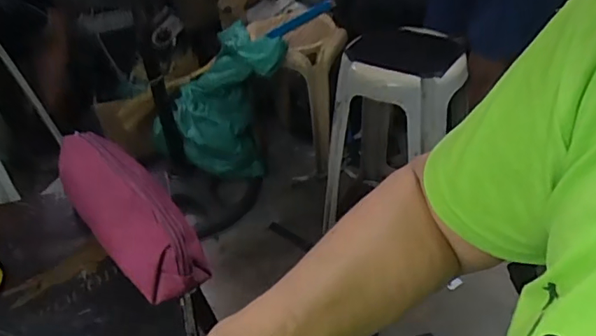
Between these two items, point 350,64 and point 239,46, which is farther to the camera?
point 239,46

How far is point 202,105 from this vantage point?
159.8 centimetres

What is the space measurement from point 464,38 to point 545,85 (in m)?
1.102

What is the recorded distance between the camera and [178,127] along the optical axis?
1718 mm

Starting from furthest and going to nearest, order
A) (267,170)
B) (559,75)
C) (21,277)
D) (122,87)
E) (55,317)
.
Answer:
(122,87)
(267,170)
(21,277)
(55,317)
(559,75)

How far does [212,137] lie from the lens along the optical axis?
1604 millimetres

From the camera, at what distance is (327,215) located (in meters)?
1.331

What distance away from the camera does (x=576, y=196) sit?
0.209 metres

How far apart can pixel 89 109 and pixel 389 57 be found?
3.830 feet

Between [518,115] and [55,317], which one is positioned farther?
[55,317]

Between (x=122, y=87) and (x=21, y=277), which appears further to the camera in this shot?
(x=122, y=87)

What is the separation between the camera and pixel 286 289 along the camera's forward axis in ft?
0.959

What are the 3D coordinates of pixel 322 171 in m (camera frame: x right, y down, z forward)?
(0.085, 0.011, 1.717)

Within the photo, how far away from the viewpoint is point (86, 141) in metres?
0.533

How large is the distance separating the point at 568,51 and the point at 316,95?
1.314 metres

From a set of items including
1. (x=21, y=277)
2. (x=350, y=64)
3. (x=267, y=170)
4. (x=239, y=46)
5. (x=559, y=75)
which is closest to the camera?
(x=559, y=75)

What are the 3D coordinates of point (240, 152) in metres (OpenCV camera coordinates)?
(-0.183, -0.050, 1.673)

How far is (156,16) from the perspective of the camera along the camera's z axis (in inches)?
62.49

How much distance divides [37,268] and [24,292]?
0.097 ft

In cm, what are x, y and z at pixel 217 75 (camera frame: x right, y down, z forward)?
(-22.5, -25.9, 148.1)

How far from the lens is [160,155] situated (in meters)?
1.758

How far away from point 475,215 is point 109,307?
313 mm

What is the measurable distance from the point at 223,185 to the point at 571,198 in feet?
5.223
